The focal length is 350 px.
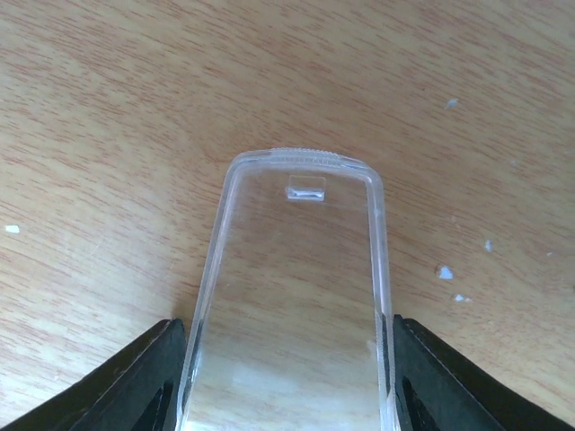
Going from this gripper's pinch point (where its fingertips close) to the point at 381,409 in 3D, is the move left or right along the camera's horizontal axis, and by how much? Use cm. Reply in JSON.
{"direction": "right", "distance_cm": 2.8}

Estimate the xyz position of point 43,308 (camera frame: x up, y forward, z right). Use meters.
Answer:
(-0.026, 0.095, -0.065)

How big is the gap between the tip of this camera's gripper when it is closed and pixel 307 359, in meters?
0.012

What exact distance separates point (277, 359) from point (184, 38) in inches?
3.49

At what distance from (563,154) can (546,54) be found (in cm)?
2.7

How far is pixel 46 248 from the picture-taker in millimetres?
92

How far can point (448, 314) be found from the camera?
10.1 centimetres

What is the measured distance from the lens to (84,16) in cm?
8.3

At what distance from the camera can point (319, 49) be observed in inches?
3.43

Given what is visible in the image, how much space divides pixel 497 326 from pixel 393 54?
0.083 m

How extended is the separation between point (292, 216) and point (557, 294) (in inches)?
3.21

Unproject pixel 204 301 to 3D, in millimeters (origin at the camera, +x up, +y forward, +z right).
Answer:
(-24, 97, -22)

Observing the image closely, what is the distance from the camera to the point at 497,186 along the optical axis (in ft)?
0.314

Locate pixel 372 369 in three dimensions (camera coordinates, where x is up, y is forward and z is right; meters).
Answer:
(-0.046, 0.103, 0.026)

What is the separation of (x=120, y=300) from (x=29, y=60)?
0.209 ft

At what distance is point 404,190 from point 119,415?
0.081 metres

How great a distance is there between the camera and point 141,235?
0.304 ft

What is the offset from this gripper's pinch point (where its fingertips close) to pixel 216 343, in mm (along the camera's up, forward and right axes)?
(-3, 3, -20)

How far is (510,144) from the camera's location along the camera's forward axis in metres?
0.094

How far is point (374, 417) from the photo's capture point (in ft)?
0.347

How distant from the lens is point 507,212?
9.7 centimetres

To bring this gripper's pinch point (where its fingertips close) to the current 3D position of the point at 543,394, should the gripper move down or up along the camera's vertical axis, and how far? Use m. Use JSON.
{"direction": "down", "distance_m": 0.022}
